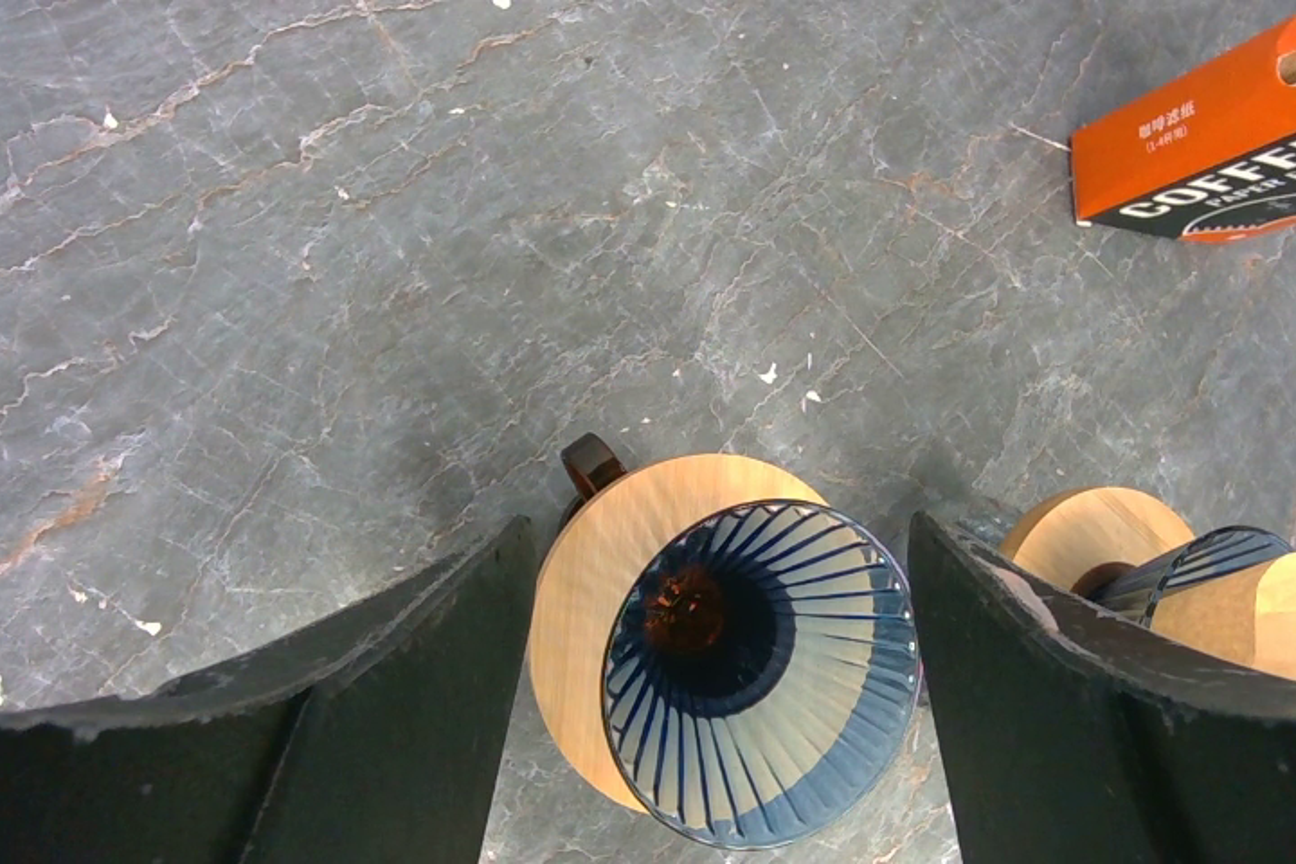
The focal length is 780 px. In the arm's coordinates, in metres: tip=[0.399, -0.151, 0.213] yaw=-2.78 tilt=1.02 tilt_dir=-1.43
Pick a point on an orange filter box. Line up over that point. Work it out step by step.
Orange filter box: pixel (1259, 144)
Going straight down, the gripper lands at: (612, 524)
Offset right in the picture ≈ 0.291 m
Offset up in the picture ≈ 0.168 m
Picture right, in the arm's axes = (cos(yaw), sin(yaw)) = (cos(-2.78), sin(-2.78)) = (-0.935, -0.354)
Picture up, in the arm's axes = (-sin(yaw), cos(yaw)) = (0.354, -0.935)
Move = offset right * picture right + offset up * picture up = 0.291 * (-0.935, -0.354) + 0.168 * (0.354, -0.935) = (-0.213, -0.260) m
New position = tip + move = (0.399, -0.151) + (-0.213, -0.260) = (0.186, -0.411) m
Length of the move = sqrt((-0.213)^2 + (-0.260)^2) = 0.336 m
Lined up to begin with (within 0.02 m)? 0.336 >= 0.02, so no
